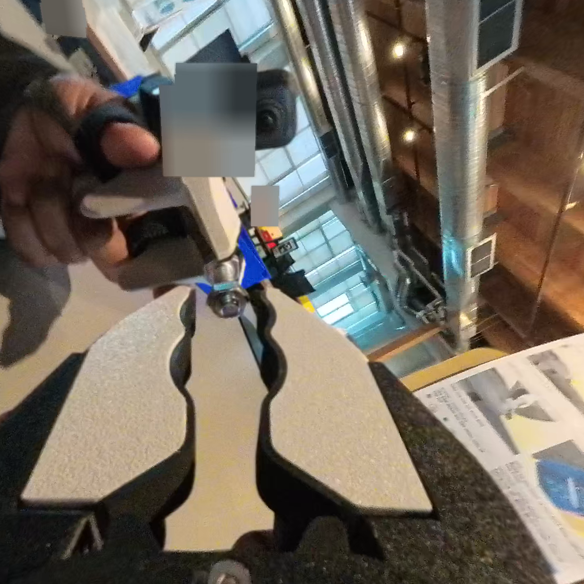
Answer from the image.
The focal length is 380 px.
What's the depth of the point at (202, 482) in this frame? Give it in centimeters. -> 28.2 centimeters or so.
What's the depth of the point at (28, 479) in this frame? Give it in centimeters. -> 5.5 centimeters or so.
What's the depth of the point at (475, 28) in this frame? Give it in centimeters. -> 272.2 centimeters or so.
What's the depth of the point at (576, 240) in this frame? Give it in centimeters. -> 448.2 centimeters or so.
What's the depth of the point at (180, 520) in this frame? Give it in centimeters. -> 22.9 centimeters or so.
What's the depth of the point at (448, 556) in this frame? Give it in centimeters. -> 5.8 centimeters or so.
